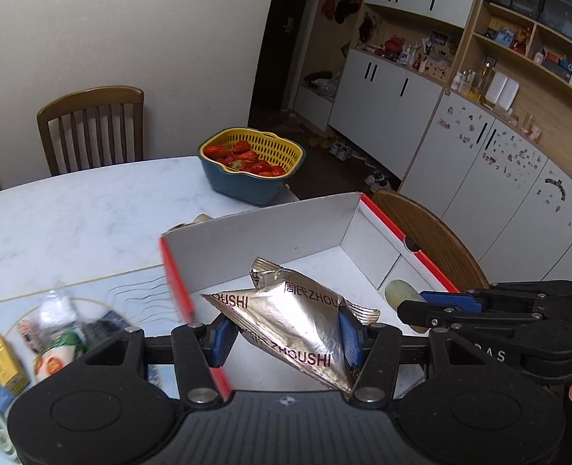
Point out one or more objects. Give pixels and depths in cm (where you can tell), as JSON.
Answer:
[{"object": "block", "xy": [398, 294]}, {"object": "marble table", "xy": [80, 218], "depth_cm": 39.3}, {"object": "yellow carton", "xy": [6, 363]}, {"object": "crumpled silver foil packet", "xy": [290, 324], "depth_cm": 12.5}]

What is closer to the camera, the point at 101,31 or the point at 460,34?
the point at 101,31

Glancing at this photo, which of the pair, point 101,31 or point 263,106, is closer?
point 101,31

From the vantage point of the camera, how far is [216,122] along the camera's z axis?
1.260 meters

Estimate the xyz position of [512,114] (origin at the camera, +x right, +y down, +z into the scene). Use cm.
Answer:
(151.0, -80.8, 133.8)

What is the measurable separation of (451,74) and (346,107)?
104.5 centimetres

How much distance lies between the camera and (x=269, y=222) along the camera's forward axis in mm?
341

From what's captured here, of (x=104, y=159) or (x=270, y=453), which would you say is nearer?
(x=270, y=453)

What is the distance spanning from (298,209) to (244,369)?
0.662 feet

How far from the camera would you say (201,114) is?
119.5 centimetres

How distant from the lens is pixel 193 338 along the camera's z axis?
0.091 m

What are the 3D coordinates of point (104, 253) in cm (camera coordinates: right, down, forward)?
(-26.7, 2.8, 35.8)

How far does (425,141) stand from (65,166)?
2091 mm

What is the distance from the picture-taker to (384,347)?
8.3 cm

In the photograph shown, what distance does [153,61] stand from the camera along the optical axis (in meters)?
0.914

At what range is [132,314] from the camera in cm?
30.4

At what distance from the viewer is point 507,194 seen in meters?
1.305

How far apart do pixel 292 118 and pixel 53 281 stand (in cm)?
282.7
